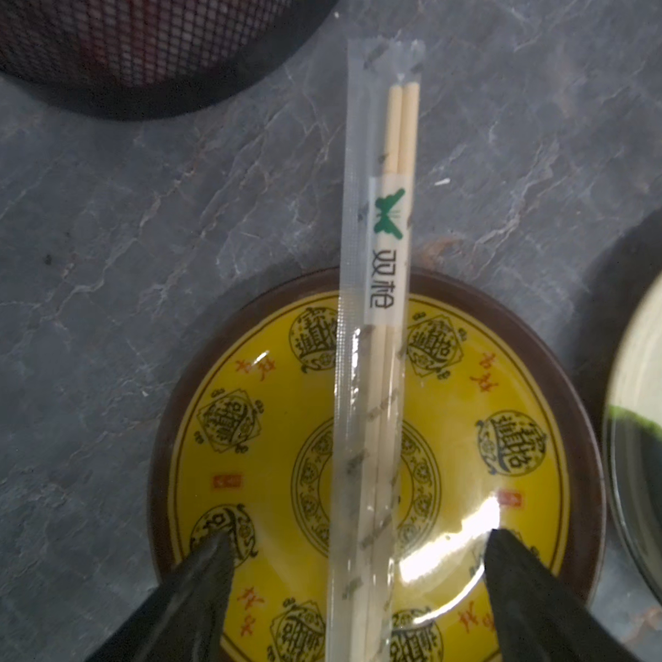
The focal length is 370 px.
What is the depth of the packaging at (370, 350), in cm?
11.8
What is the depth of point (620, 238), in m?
0.136
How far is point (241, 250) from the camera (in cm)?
14.0
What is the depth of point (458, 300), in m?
0.122
